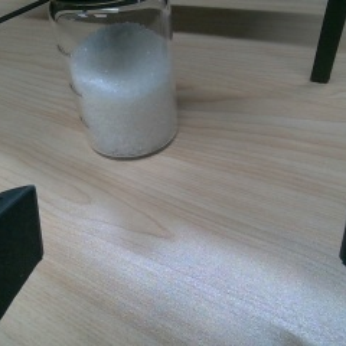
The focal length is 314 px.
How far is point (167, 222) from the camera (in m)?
0.191
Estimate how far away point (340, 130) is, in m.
0.236
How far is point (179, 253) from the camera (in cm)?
17.6
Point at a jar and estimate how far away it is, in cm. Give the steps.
Pixel: (124, 87)
Endpoints: (71, 81), (171, 74)
Apparent span = √((171 - 71)² + (81 - 74)²) = 100 px
Actual span ≈ 6.7 cm
Depth = focal length × actual span / apparent span = 314 × 6.7 / 100 = 21.0 cm
